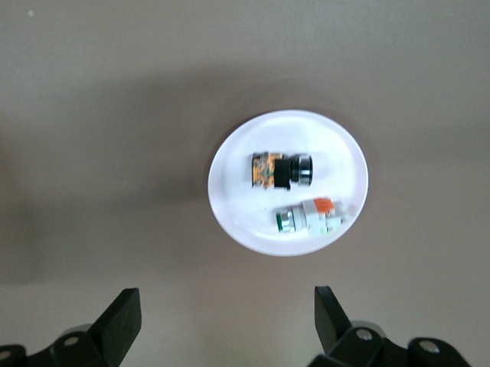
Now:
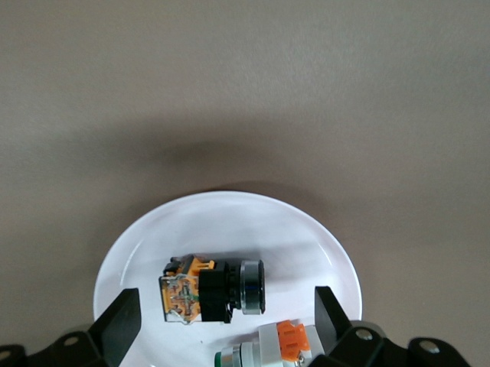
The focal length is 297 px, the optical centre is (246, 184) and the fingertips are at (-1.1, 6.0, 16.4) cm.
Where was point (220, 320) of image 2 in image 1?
[285, 187]
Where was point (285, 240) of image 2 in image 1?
[325, 146]
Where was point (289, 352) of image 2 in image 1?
[322, 208]
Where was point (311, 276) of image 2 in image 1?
[338, 170]
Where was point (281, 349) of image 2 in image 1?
[317, 208]
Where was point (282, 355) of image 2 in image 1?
[318, 210]
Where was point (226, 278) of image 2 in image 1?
[290, 164]
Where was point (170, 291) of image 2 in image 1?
[257, 169]
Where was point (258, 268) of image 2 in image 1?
[309, 160]
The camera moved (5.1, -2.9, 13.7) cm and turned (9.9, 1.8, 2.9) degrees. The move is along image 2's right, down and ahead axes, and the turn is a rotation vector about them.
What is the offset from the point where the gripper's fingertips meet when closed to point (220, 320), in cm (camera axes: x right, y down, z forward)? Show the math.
Match in image 1: (285, 187)
Lens distortion: small
With the camera's turn undone = (285, 187) rotated by (-9.9, -1.8, -2.9) degrees = (277, 237)
Disparity in y = 237 − 320 = -83 px
Pixels from centre = 237 − 184 = 53 px
Depth = (focal length × move down − pixels from centre × move ahead) / disparity = (297 × (-2.9) − 53 × 13.7) / (-83) = (-861.3 − 726.1) / (-83) = -1587.4 / (-83) = 19.1 cm
Right of the camera = (x − centre x) × depth / focal length = (220 − 246) × 19.1 / 297 = -1.7 cm
Down from the camera = (y − centre y) × depth / focal length = (320 − 184) × 19.1 / 297 = 8.7 cm
Offset = (right, down, depth) − fingertips = (-1.7, 8.7, 19.1) − (-1.1, 6.0, 16.4) = (-0.6, 2.7, 2.7) cm
Between the fingers? no
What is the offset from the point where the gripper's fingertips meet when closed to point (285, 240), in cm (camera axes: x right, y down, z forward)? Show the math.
Match in image 1: (325, 146)
Lens distortion: small
With the camera's turn undone = (325, 146) rotated by (-9.9, -1.8, -2.9) degrees = (314, 194)
Disparity in y = 194 − 240 = -46 px
Pixels from centre = 194 − 184 = 10 px
Depth = (focal length × move down − pixels from centre × move ahead) / disparity = (297 × (-2.9) − 10 × 13.7) / (-46) = (-861.3 − 137) / (-46) = -998.3 / (-46) = 21.7 cm
Right of the camera = (x − centre x) × depth / focal length = (285 − 246) × 21.7 / 297 = 2.8 cm
Down from the camera = (y − centre y) × depth / focal length = (240 − 184) × 21.7 / 297 = 4.1 cm
Offset = (right, down, depth) − fingertips = (2.8, 4.1, 21.7) − (-1.1, 6.0, 16.4) = (3.9, -1.9, 5.3) cm
Between the fingers? no
